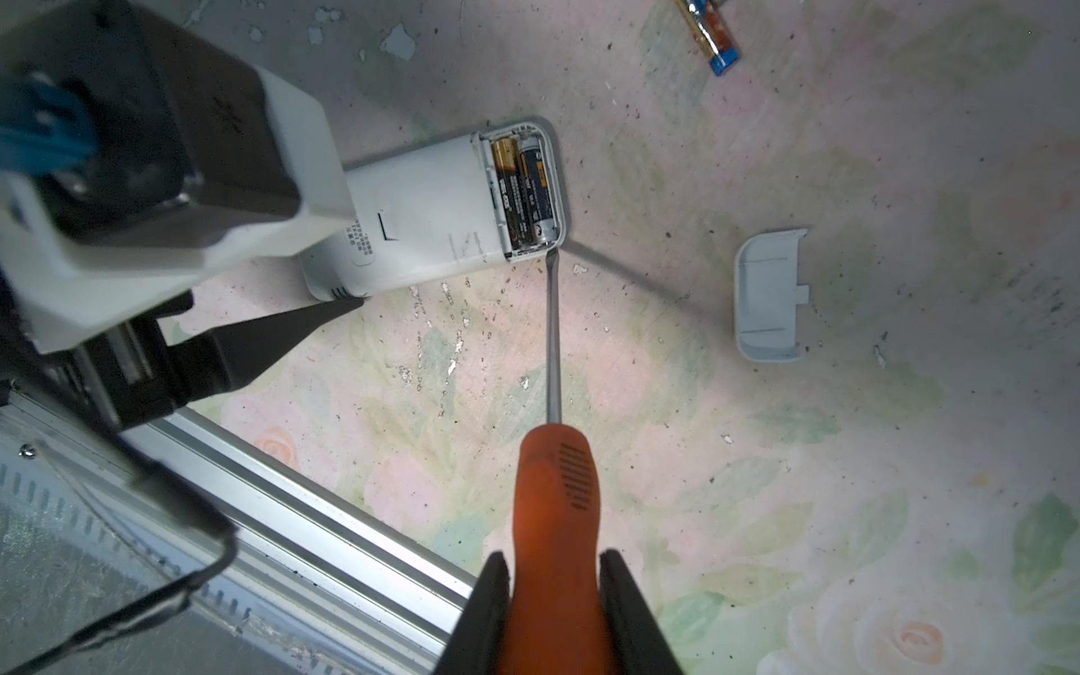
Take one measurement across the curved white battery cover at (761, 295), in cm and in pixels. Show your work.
Real size ≈ 3.4 cm
Opposite edges: (734, 295), (809, 295)
Size in pixels = 809 − 734 = 75 px
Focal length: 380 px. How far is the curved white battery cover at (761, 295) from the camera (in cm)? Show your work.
Depth = focal length × real size / size in pixels = 380 × 3.4 / 75 = 17.2 cm
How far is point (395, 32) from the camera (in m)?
0.18
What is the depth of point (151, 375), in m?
0.12
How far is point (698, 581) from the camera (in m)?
0.22
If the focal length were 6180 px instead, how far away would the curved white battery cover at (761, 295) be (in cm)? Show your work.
Depth = focal length × real size / size in pixels = 6180 × 3.4 / 75 = 280.2 cm
